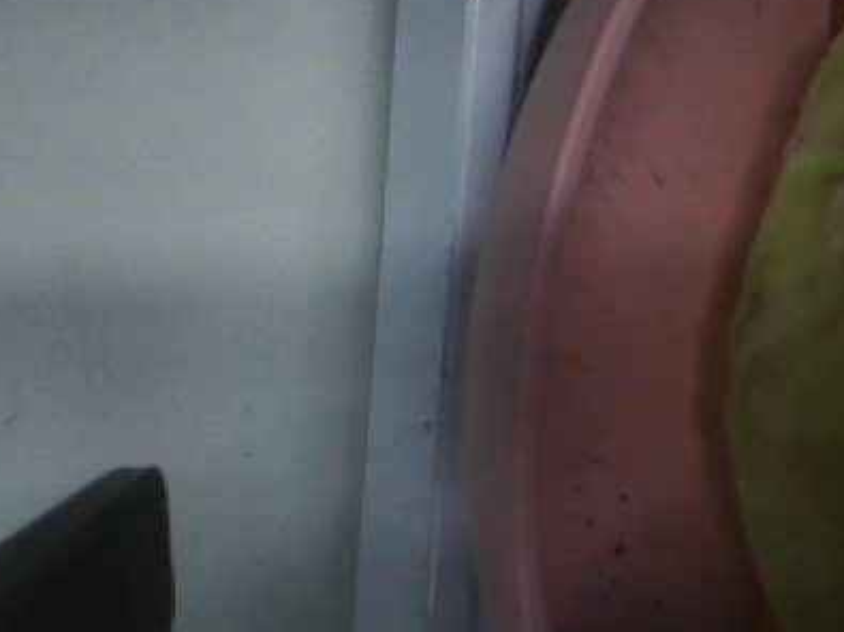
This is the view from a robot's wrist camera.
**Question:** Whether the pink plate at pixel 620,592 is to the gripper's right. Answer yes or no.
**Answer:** yes

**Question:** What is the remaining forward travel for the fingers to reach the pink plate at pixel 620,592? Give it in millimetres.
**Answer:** 33 millimetres

